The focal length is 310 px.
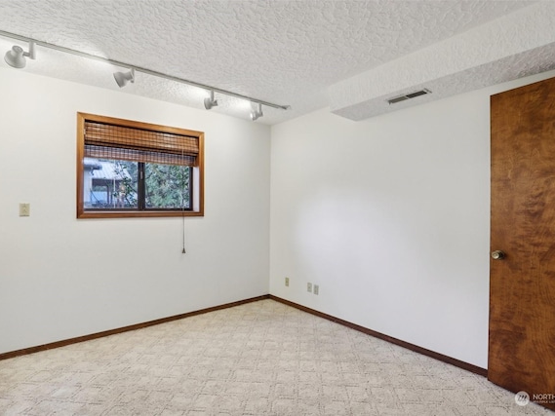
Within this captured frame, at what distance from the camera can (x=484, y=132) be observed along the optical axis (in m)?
2.38

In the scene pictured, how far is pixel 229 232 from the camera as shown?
156 inches

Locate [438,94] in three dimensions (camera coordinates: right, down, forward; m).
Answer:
(1.28, -0.91, 2.52)

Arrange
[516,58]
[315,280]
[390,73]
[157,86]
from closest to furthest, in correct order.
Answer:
1. [516,58]
2. [390,73]
3. [157,86]
4. [315,280]

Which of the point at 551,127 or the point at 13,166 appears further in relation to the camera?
the point at 13,166

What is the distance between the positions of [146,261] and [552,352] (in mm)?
3366

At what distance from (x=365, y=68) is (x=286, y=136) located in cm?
167

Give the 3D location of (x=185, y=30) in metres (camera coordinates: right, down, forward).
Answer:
(-0.60, -1.16, 2.05)

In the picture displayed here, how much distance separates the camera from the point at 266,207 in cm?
434

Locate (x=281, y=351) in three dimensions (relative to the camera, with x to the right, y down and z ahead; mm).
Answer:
(33, 1263, 2768)

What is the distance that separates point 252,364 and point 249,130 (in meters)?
2.81

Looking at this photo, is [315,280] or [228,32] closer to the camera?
[228,32]

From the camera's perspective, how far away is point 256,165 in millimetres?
4205

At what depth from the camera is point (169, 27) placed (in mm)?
2016

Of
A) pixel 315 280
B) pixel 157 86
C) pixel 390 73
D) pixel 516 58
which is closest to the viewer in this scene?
pixel 516 58

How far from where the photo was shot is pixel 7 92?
2.54 meters

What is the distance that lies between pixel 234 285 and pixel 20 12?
320 centimetres

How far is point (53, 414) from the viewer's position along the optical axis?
189 cm

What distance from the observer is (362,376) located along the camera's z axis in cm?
235

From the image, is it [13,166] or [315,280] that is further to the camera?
[315,280]

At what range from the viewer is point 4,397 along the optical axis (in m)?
2.04

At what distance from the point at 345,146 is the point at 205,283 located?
7.39ft

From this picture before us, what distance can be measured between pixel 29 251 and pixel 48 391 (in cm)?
115
